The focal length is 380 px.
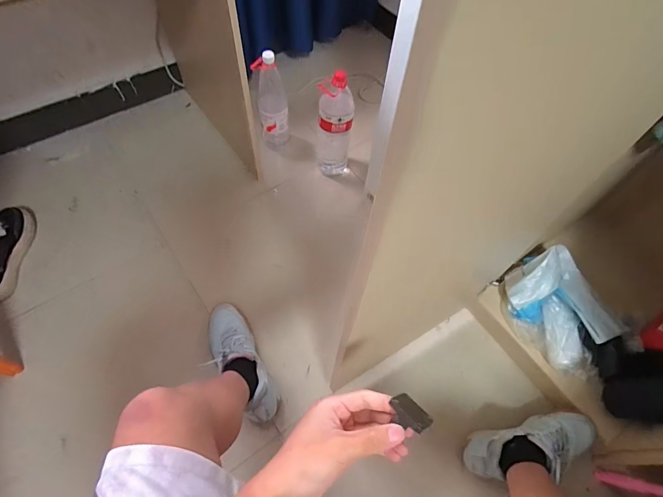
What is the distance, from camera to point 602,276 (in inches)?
37.82

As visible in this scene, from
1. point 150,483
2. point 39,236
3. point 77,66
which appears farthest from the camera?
point 77,66

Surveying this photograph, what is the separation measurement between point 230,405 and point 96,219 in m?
0.82

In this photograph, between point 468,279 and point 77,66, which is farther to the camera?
point 77,66

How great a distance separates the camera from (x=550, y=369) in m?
0.84

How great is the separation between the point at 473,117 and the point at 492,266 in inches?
14.37

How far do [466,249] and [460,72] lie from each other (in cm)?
38.3

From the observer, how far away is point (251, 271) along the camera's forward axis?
3.470ft

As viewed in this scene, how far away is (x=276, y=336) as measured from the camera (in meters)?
0.91

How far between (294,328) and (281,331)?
0.111 feet

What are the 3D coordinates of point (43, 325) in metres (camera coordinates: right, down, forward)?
(-0.715, 0.192, 0.938)

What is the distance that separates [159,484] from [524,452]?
2.168 feet

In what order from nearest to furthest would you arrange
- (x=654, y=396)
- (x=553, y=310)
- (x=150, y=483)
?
1. (x=150, y=483)
2. (x=654, y=396)
3. (x=553, y=310)

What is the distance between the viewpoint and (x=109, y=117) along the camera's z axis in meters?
1.28

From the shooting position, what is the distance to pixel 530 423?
796 mm

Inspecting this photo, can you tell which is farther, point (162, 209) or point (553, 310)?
point (162, 209)

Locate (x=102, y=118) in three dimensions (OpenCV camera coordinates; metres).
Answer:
(-0.784, -0.446, 1.294)

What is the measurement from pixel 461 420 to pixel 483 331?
8.55 inches

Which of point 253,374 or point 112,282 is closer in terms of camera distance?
point 253,374

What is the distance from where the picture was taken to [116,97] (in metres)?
1.29

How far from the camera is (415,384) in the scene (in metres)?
0.89

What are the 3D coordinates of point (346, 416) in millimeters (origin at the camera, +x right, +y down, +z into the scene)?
(14, 157, 355)

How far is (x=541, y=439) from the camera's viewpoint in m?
0.72
